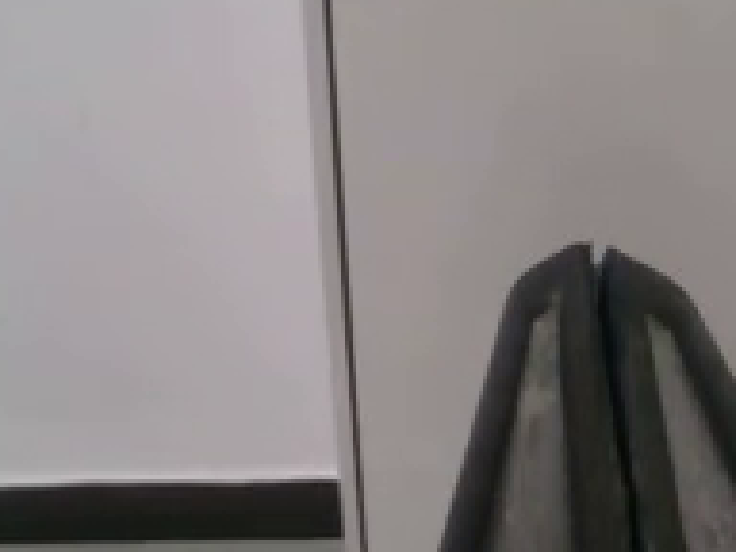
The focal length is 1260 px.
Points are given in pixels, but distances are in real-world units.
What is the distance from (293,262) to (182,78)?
18.4cm

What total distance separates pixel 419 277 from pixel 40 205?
46.2 cm

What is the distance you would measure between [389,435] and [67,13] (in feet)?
1.34

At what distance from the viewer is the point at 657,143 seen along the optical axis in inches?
25.29

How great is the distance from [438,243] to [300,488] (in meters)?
0.60

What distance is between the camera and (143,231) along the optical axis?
3.473 feet

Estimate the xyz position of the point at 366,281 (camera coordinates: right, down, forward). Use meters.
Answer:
(0.000, 0.004, 0.693)

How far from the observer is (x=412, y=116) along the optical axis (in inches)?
24.81

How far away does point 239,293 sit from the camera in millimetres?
1096

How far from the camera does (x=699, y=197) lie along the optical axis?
2.181ft

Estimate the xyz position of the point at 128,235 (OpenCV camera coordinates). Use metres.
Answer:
(-0.194, -0.032, 1.062)

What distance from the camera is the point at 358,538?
0.81 meters

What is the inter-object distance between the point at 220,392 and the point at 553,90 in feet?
2.04

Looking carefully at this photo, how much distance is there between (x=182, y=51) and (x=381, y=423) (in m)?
0.36

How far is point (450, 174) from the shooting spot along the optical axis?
2.136 ft

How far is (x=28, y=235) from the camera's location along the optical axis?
106.5 cm

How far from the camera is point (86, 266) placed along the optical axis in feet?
3.55

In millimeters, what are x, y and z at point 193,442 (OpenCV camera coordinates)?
(-162, 159, 1204)
